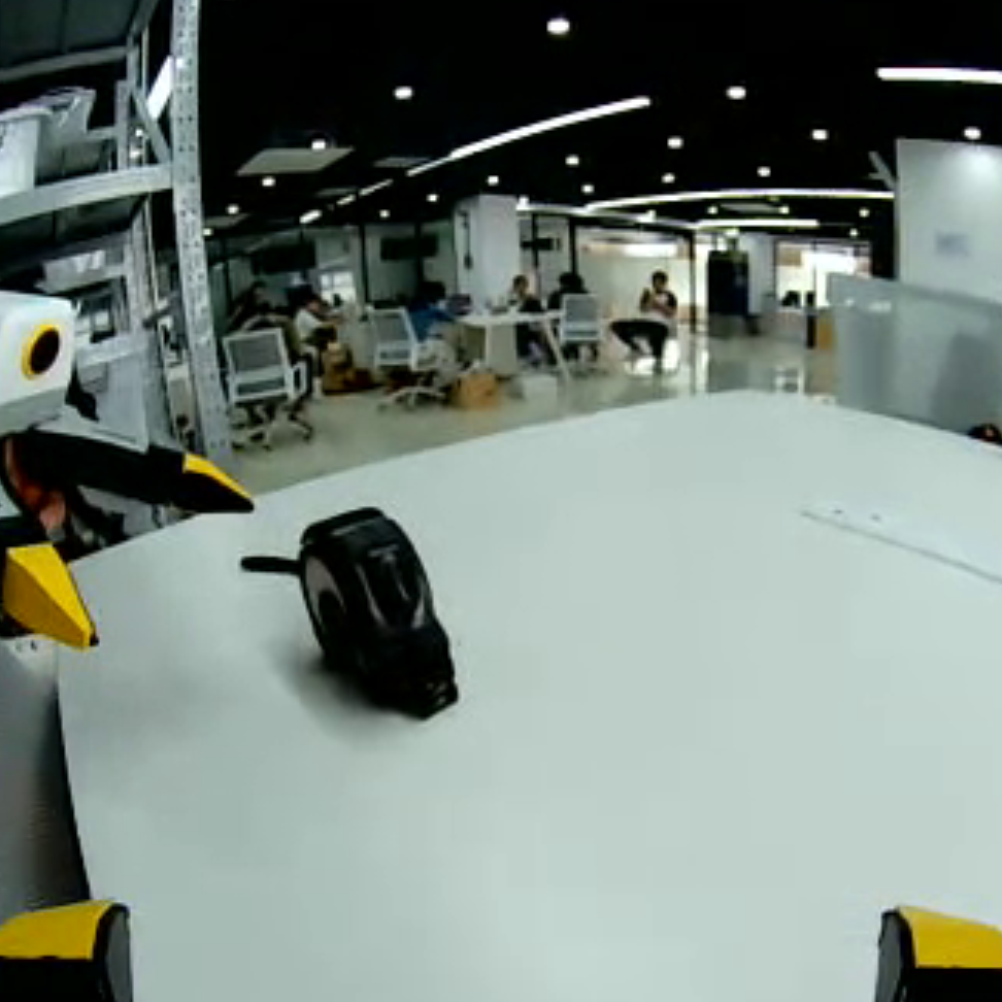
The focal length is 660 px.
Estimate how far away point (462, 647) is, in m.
0.36
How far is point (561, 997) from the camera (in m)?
0.17
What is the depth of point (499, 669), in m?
0.34
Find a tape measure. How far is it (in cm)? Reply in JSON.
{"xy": [375, 601], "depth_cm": 29.8}
